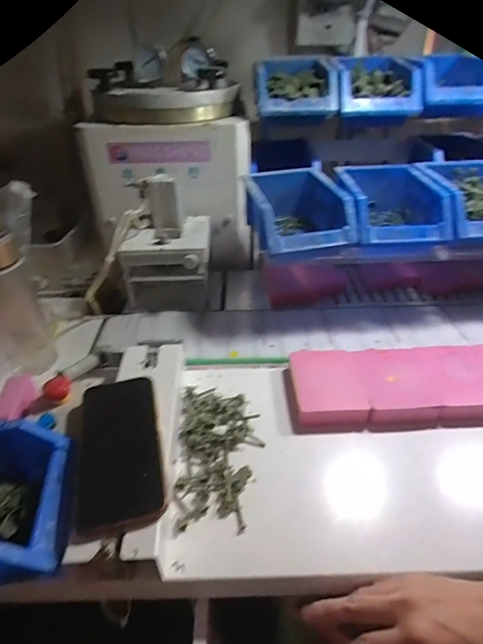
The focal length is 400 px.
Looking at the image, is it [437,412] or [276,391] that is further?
[276,391]

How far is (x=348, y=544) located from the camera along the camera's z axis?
872 mm

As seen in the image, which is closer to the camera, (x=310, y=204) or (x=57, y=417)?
(x=57, y=417)

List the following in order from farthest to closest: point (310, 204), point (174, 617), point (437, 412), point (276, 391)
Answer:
1. point (310, 204)
2. point (276, 391)
3. point (437, 412)
4. point (174, 617)

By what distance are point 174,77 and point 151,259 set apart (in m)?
0.388

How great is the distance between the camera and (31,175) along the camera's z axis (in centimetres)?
102.3

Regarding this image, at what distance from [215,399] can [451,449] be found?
1.747 feet

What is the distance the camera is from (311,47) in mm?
902

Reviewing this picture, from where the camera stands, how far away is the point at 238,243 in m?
0.730

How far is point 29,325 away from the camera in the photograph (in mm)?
549

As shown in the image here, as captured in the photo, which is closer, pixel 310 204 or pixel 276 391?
pixel 276 391

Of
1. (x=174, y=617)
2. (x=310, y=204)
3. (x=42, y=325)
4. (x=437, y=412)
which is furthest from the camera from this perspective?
(x=310, y=204)

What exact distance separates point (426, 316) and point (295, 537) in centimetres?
58.0

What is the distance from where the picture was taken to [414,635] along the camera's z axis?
26.8 cm

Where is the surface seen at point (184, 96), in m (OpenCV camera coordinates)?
(-0.090, -0.360, 0.637)

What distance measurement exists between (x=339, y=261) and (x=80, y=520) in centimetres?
43.3

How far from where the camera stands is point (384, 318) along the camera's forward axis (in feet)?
1.978

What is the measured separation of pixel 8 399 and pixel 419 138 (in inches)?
28.55

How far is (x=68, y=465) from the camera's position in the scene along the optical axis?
1.209ft

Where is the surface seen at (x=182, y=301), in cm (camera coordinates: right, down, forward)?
(-10.1, -3.6, 68.0)

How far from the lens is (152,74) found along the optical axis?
67.9 centimetres

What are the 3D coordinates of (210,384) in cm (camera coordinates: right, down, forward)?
(-3.9, 8.0, 51.2)

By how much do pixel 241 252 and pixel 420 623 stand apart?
58.7 centimetres
